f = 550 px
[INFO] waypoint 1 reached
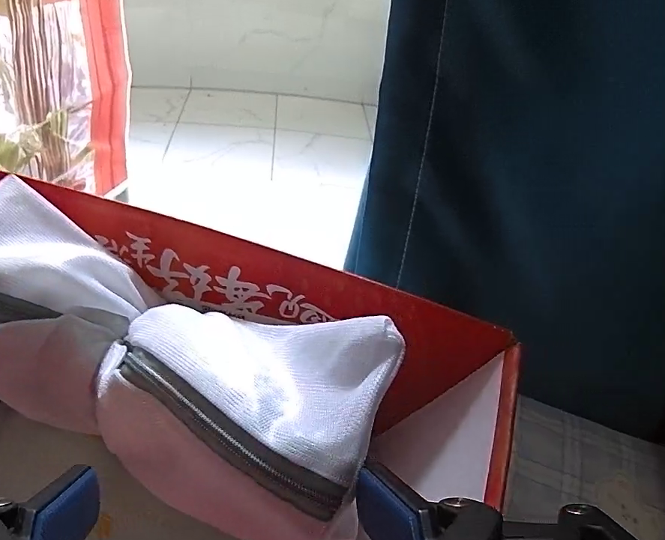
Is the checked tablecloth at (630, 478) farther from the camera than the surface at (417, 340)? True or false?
true
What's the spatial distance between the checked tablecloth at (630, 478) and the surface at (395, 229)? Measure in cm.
Roughly 25.3 cm in a straight line.
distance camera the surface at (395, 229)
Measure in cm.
Estimated at 37.5 cm.
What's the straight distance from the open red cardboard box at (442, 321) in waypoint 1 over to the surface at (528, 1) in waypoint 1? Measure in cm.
My estimate is 17.6 cm.
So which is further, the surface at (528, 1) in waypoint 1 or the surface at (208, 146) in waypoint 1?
the surface at (208, 146) in waypoint 1
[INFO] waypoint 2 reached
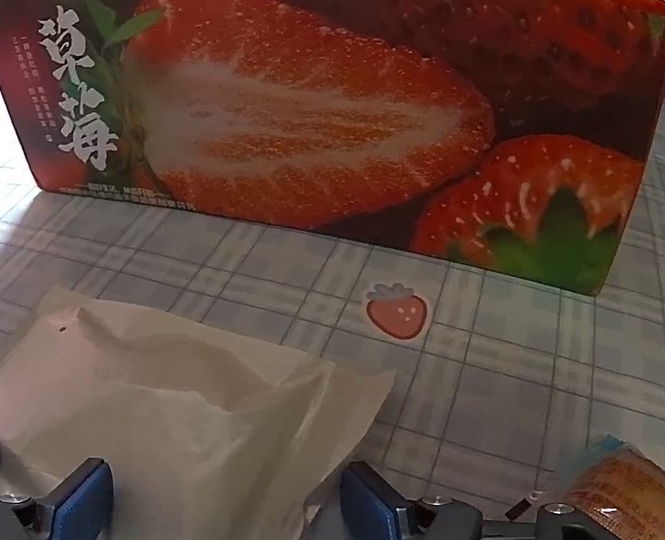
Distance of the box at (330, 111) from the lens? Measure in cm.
The depth is 21.3 cm.
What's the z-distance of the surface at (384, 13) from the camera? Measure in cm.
About 18.0 cm.
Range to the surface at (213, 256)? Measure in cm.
25.1 cm from the camera.
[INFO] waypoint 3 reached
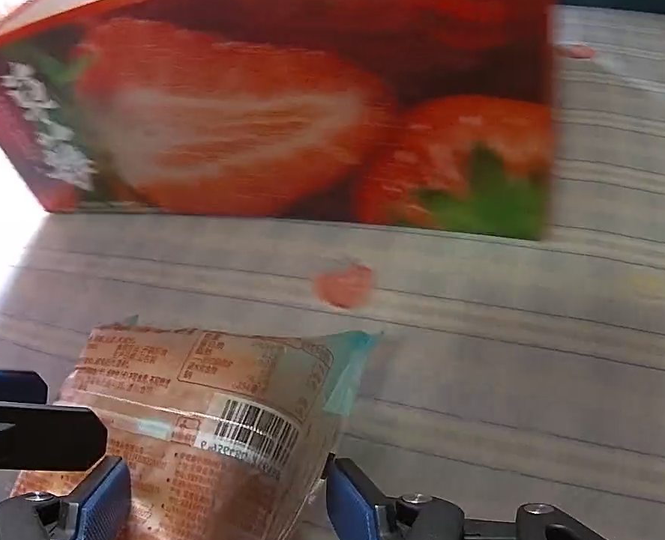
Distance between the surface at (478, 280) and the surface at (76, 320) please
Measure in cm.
The distance is about 19.7 cm.
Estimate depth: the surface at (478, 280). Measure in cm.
The surface at (478, 280) sits about 23.3 cm away.
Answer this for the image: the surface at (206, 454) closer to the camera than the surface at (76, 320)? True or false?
true
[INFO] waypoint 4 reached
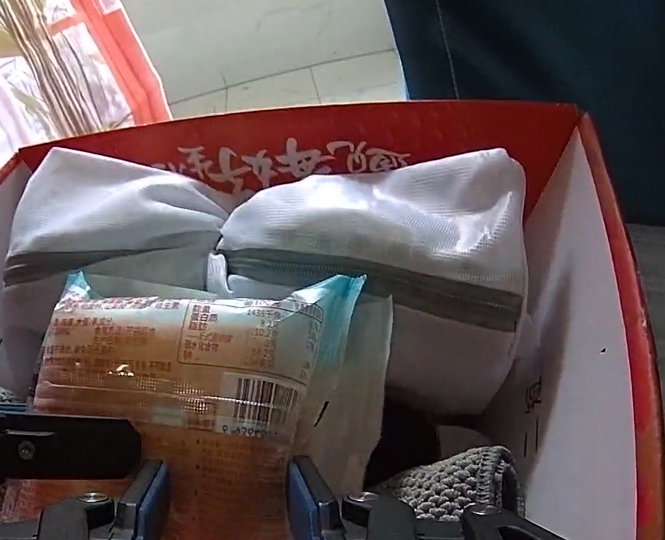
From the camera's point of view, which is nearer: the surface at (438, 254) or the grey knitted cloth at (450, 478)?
Should be the grey knitted cloth at (450, 478).
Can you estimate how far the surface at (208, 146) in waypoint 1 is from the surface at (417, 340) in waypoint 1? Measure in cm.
They're about 146.0 cm apart.
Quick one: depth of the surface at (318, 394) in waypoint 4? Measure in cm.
Estimated at 16.6 cm.
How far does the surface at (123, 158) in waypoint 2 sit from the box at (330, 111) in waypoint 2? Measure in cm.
Roughly 11.4 cm in a straight line.
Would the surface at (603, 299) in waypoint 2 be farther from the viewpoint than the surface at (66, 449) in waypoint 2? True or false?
true
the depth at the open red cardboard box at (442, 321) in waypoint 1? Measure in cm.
The camera is 24.4 cm from the open red cardboard box at (442, 321) in waypoint 1.
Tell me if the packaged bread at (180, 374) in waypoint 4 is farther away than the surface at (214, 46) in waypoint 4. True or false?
false
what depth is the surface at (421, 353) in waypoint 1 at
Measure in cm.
I'd estimate 25.8 cm.
